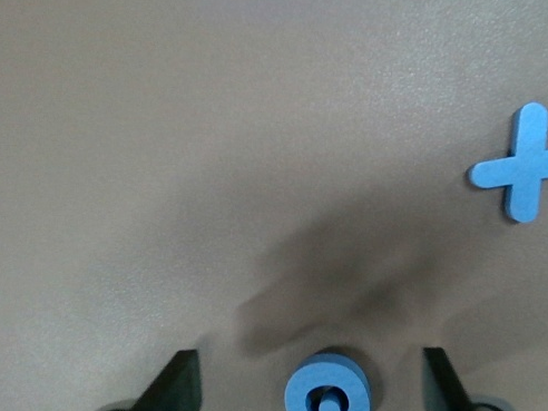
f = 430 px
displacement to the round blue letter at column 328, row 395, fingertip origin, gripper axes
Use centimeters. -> 1 centimeter to the right / 1 centimeter down / 1 centimeter back
